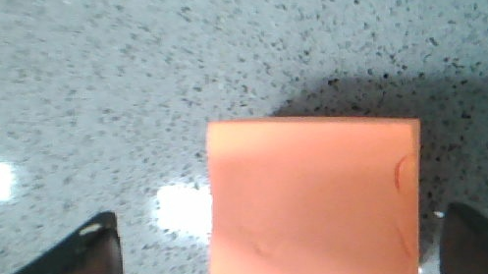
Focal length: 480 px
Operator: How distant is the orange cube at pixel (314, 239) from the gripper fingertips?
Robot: ~0.007 m
